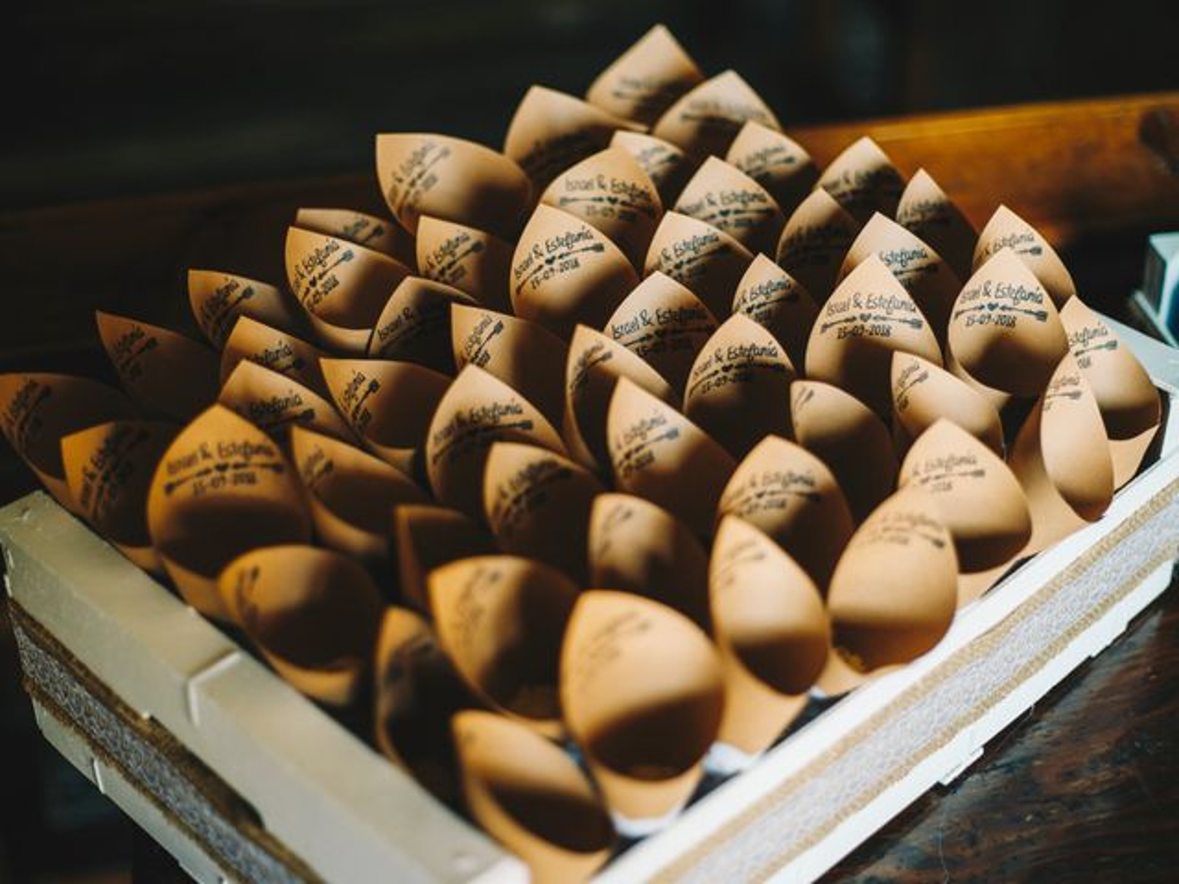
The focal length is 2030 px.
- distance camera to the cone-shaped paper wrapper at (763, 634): 0.996m.
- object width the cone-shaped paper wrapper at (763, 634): 0.055m.
